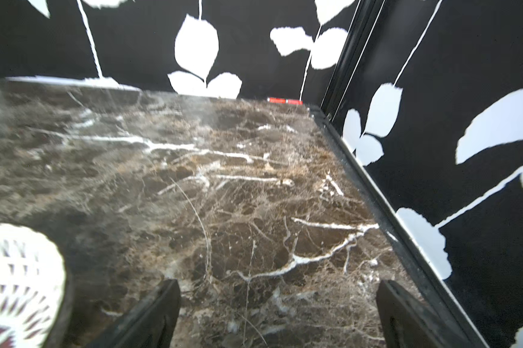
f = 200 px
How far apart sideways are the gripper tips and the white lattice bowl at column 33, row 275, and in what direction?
13.7 centimeters to the left

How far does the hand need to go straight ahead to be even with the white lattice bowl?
about 1.4 centimeters

